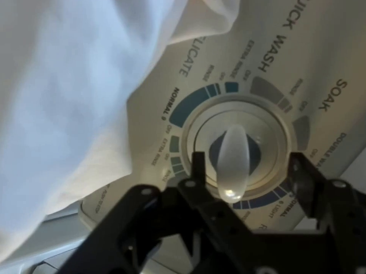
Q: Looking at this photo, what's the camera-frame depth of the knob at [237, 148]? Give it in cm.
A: 16.1 centimetres
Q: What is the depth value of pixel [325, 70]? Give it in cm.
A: 15.0 centimetres
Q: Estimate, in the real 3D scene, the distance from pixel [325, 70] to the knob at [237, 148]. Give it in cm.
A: 6.4 centimetres
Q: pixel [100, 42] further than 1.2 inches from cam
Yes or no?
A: yes
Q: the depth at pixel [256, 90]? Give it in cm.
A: 16.0 centimetres
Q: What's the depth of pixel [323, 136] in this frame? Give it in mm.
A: 163 millimetres
